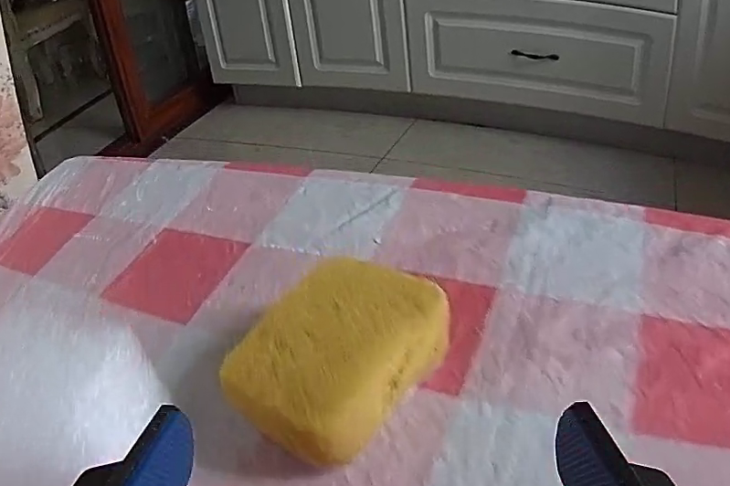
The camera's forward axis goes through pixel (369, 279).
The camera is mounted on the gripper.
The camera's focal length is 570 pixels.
Q1. Along the camera axes (x right, y down, z forward), how far is the white tissue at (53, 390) from the camera in each direction? Give signed values in inches.
A1. (-3.5, 1.3, 5.3)

